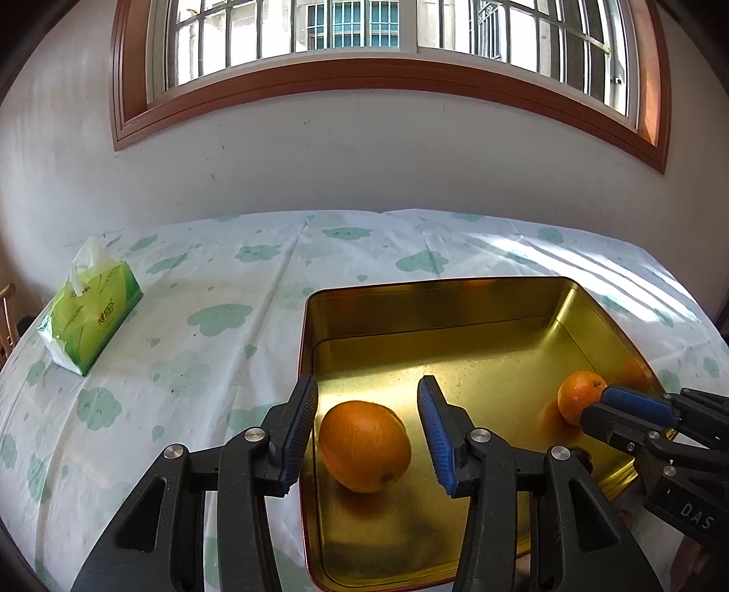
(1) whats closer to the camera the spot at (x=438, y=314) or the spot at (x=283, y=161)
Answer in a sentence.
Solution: The closer one is the spot at (x=438, y=314).
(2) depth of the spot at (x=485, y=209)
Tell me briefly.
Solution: 0.543 metres, roughly.
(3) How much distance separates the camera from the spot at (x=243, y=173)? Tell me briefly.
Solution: About 0.516 metres from the camera.
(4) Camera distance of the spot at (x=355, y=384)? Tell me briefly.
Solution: Depth: 0.188 metres.
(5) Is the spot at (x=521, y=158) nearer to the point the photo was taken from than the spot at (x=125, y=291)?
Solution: No
